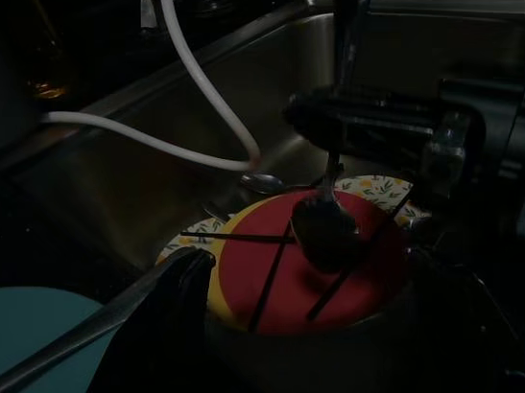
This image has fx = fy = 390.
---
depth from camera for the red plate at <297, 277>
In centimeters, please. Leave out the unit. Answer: 40.8
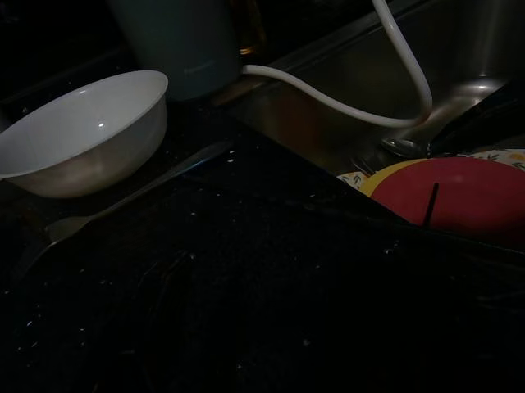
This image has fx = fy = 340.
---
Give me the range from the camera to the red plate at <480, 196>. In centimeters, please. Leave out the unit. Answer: 40.9
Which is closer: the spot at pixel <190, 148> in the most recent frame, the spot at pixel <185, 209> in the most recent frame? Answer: spot at pixel <185, 209> in the most recent frame
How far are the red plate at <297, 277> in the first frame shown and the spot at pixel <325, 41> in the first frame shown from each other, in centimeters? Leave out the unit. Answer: 36.3
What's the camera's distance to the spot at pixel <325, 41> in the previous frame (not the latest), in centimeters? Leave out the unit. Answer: 57.2
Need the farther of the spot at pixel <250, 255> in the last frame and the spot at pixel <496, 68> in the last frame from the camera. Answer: spot at pixel <496, 68> in the last frame
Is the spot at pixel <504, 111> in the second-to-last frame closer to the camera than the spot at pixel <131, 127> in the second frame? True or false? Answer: true
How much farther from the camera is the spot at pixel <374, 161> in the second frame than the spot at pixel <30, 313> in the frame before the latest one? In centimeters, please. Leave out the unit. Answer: 34.8
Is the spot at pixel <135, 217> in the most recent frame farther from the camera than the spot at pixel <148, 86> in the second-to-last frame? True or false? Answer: false
